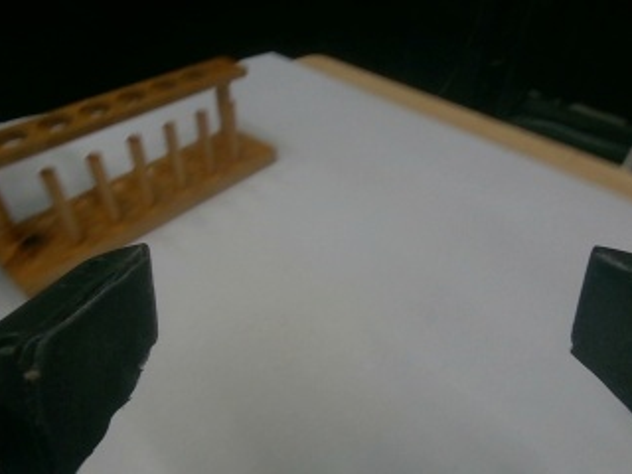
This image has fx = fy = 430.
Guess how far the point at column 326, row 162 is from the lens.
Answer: 0.422 m, roughly.
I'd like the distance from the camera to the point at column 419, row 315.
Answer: The point at column 419, row 315 sits about 0.279 m away.
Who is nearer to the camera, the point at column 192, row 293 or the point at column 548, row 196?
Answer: The point at column 192, row 293, it seems.
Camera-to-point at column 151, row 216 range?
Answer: 0.333 m.
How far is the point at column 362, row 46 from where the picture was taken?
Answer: Maybe 1.594 m.
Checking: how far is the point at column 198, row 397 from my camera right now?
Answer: 0.233 m.
